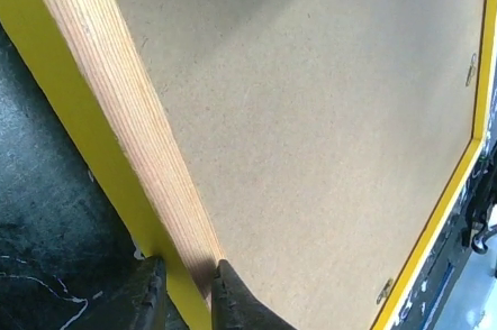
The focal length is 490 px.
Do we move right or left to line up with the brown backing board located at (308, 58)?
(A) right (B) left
A
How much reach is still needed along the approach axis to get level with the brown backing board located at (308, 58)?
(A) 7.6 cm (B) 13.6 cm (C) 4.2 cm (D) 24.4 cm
A
